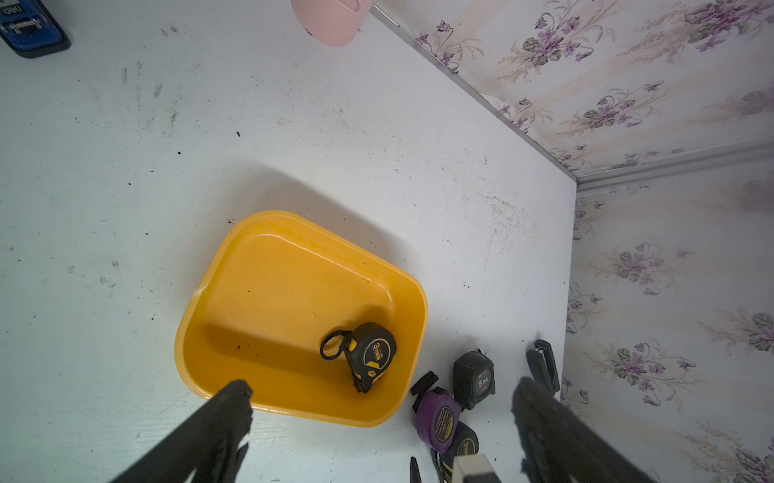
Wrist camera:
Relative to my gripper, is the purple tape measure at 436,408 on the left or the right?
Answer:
right
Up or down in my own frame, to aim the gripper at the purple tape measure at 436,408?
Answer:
down
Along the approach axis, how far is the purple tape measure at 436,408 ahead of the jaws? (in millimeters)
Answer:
183 millimeters
